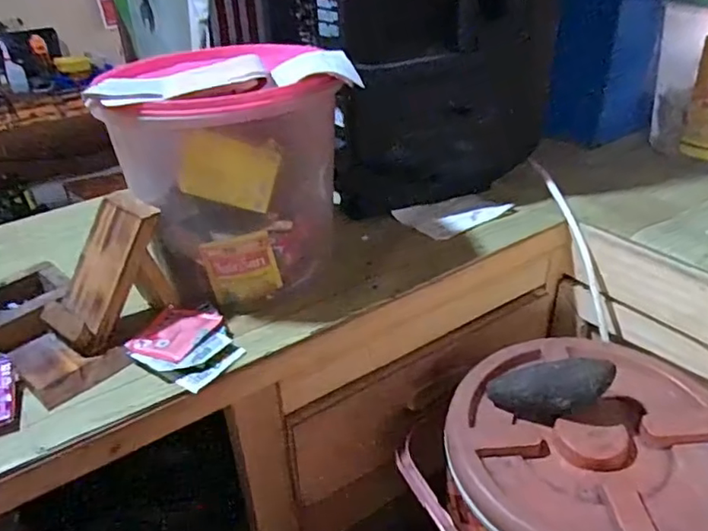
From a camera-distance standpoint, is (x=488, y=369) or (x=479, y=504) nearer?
(x=479, y=504)

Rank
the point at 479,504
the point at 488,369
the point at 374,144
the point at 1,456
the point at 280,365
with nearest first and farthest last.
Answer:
the point at 1,456, the point at 479,504, the point at 280,365, the point at 488,369, the point at 374,144

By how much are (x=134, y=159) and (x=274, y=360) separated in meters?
0.244

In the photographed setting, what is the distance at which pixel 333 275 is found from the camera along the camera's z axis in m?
0.685

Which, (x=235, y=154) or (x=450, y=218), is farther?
(x=450, y=218)

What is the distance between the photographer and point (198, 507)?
69.6 centimetres

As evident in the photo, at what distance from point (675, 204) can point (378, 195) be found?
0.401m

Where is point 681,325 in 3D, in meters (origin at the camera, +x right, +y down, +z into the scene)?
(0.378, 0.069, 0.686)

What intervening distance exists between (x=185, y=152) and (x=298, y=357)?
0.233 metres

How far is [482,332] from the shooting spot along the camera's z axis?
29.34 inches

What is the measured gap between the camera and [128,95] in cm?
50.4

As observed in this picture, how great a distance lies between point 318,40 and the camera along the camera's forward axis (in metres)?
0.763

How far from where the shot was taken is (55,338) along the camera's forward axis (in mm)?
573

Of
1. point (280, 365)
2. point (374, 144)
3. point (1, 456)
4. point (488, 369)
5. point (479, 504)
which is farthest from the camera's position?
point (374, 144)

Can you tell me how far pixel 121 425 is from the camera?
1.676 ft

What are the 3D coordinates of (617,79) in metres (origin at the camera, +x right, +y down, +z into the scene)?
(0.406, -0.288, 0.915)

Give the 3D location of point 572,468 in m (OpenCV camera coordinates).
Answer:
(0.209, 0.195, 0.566)

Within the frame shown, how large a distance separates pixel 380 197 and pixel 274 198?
25.3 cm

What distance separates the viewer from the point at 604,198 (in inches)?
32.61

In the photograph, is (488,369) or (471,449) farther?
(488,369)

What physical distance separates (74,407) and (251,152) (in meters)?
0.289

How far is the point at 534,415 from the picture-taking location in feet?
1.974
